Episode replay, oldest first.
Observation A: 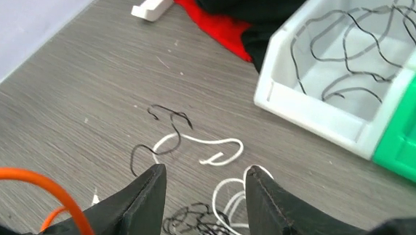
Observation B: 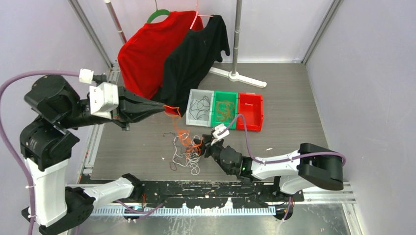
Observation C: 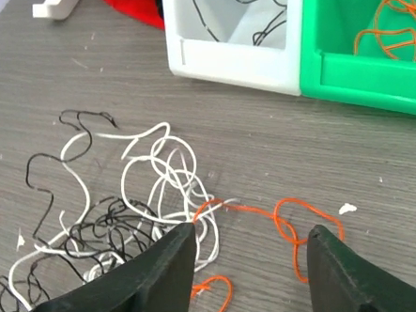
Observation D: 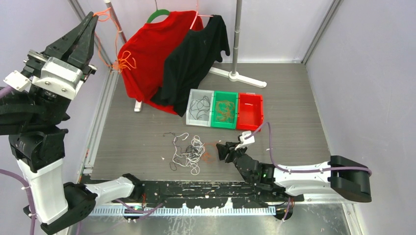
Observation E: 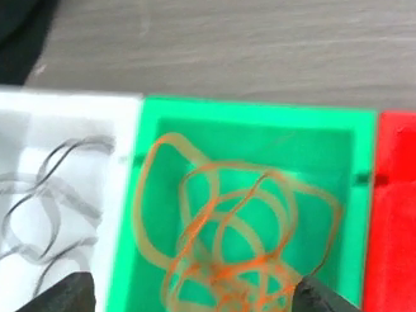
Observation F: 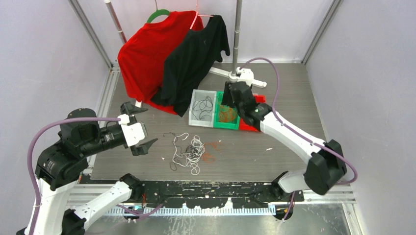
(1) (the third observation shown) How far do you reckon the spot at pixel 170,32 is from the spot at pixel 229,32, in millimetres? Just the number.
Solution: 57
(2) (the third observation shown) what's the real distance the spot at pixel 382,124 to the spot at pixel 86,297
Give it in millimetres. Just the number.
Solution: 229
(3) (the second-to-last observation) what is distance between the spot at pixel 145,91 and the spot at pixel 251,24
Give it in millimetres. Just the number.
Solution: 86
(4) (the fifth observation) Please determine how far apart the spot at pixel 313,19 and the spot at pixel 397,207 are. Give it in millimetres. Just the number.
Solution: 139
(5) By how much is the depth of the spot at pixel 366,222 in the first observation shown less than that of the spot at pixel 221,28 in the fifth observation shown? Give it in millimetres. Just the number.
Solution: 144
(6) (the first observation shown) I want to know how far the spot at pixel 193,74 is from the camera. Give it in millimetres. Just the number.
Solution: 410
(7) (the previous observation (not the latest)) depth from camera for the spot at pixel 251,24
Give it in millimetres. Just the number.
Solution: 389
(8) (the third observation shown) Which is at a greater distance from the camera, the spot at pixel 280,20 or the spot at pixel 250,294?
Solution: spot at pixel 280,20
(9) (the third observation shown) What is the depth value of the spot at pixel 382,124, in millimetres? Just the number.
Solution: 257
